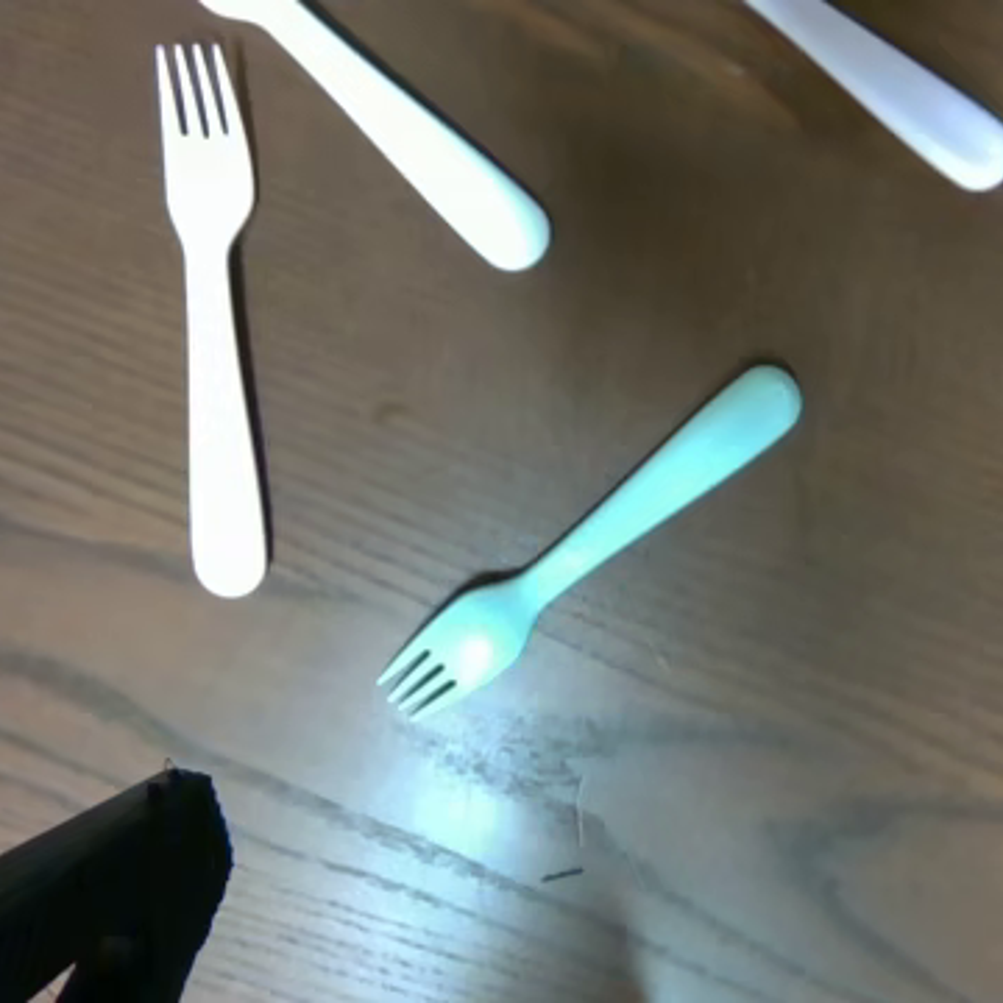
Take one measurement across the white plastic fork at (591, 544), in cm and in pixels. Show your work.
Physical size: about 15.9 cm
Endpoints: (394, 703), (792, 384)
Size in the image = sqrt((792 - 394)^2 + (703 - 384)^2) = 510 px
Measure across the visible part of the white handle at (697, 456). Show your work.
Physical size: about 10.5 cm
Endpoints: (528, 592), (793, 380)
Size in the image = sqrt((793 - 528)^2 + (592 - 380)^2) = 339 px
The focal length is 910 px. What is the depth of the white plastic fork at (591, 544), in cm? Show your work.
Distance = focal length * physical size / size in the image = 910 * 15.9 / 510 = 28.4 cm
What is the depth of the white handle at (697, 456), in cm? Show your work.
Distance = focal length * physical size / size in the image = 910 * 10.5 / 339 = 28.2 cm
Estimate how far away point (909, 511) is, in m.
0.287
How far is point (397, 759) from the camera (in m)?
0.290
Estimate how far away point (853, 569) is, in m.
0.288
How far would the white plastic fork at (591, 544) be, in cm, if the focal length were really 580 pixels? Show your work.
Distance = focal length * physical size / size in the image = 580 * 15.9 / 510 = 18.1 cm
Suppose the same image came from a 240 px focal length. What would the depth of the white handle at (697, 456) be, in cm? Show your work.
Distance = focal length * physical size / size in the image = 240 * 10.5 / 339 = 7.4 cm
